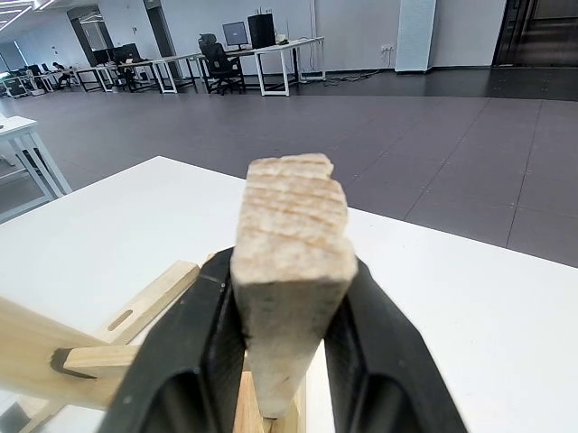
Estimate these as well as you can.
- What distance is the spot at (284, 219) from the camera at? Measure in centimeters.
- 6.8 cm
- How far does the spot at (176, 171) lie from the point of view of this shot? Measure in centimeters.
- 68.5 cm
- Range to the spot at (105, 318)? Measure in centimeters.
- 33.2 cm
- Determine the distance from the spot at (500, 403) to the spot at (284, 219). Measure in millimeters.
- 259 mm
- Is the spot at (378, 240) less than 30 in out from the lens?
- Yes
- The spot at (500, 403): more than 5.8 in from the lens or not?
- Yes
